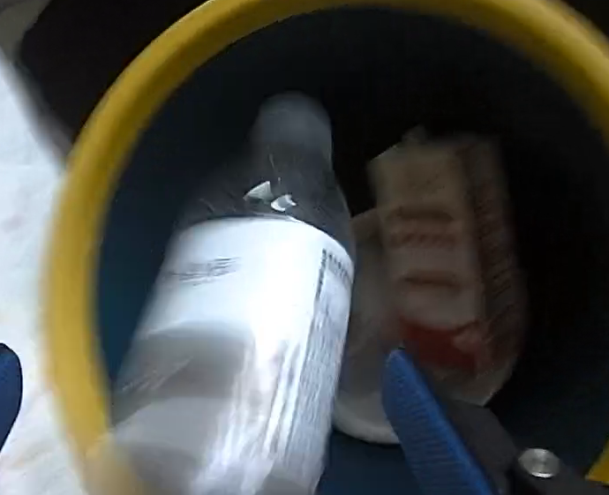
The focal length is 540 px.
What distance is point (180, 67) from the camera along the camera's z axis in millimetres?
195

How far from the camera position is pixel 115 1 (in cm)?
96.8

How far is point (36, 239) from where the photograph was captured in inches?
8.94

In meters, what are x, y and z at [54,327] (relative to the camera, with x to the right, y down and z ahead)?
(-0.099, 0.034, 0.199)

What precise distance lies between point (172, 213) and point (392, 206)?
0.349ft

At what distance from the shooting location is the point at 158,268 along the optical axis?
246 mm

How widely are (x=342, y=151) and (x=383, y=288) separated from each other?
0.273 ft

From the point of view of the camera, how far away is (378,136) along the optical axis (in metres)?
0.264

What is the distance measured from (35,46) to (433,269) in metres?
1.090

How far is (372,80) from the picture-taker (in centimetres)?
22.4

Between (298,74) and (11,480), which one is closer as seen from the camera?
(11,480)

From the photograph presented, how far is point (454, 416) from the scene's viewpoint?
0.095 metres

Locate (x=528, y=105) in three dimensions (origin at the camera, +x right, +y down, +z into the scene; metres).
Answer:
(0.084, -0.050, 0.184)

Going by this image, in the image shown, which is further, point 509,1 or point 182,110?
point 182,110

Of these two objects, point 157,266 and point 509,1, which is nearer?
point 509,1

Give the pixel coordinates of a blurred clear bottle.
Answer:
(252,303)

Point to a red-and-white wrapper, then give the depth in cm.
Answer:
[451,251], 24.8 cm

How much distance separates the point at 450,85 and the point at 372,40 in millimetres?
39

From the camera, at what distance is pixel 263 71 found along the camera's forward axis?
0.698 feet
